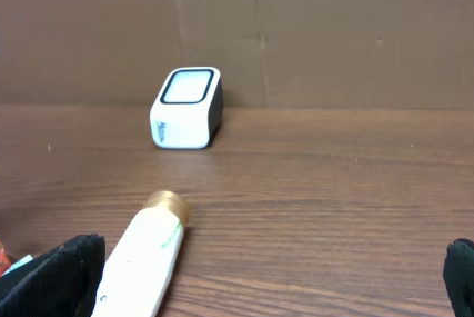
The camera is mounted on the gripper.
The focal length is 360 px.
- For the slowest grab of the white tube, should the gripper parked at the left or right edge of the picture be used?
= right
- Hooking the white tube and towing it leftward across the picture would take it which way, toward the centre or away from the centre?
= away from the centre
